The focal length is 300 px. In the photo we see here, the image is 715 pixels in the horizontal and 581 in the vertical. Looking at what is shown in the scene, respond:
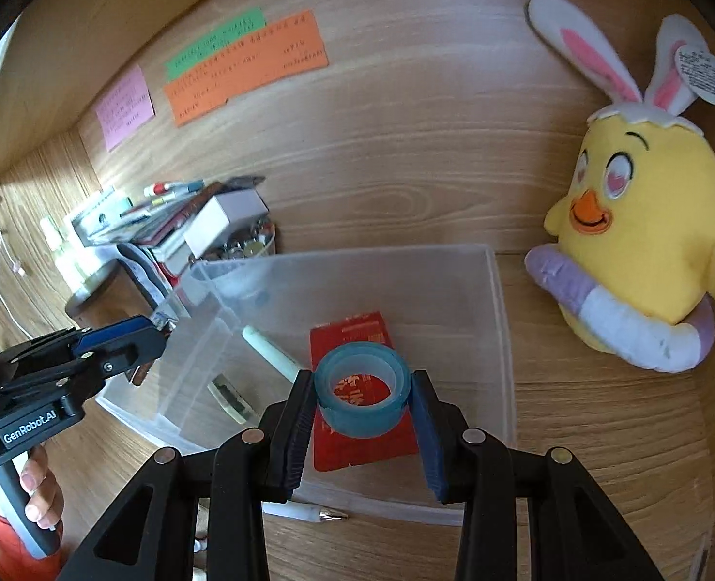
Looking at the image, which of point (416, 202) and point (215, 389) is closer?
point (215, 389)

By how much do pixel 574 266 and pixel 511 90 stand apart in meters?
0.161

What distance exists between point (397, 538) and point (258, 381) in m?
0.164

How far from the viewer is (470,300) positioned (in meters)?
0.209

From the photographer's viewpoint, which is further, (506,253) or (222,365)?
(506,253)

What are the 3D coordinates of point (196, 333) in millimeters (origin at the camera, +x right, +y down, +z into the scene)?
(-154, 40, 254)

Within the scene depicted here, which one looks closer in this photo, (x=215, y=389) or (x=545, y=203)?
(x=215, y=389)

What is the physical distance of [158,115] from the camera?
27.4 cm

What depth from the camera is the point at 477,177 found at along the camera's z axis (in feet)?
0.822

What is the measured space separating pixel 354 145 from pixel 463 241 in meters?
0.147

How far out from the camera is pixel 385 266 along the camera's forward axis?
8.26 inches

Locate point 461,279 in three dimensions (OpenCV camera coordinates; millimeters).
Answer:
(73, -8, 200)

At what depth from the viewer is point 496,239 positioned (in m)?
0.283

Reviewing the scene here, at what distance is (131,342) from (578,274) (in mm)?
250

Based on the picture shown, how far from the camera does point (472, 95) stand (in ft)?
0.661

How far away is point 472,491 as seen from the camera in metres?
0.055

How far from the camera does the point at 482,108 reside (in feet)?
0.677

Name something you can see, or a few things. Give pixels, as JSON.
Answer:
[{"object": "plush chick", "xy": [646, 237]}]
